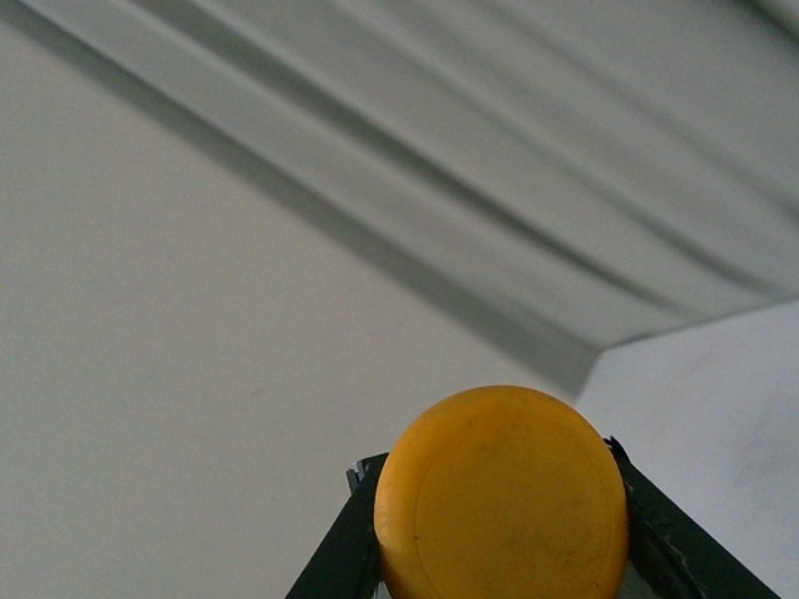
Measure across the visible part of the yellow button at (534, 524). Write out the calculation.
True span: about 3.5 cm
Opposite edges: (376, 535), (626, 518)
Span in pixels = sqrt((626 - 376)^2 + (535 - 518)^2) = 251 px
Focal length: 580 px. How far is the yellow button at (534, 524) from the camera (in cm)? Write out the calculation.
Depth = focal length * true span / span in pixels = 580 * 3.5 / 251 = 8.1 cm
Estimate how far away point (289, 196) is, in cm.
85.0
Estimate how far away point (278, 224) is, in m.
0.841
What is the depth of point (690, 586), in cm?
6.9
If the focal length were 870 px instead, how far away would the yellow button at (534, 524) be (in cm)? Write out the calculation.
Depth = focal length * true span / span in pixels = 870 * 3.5 / 251 = 12.1 cm
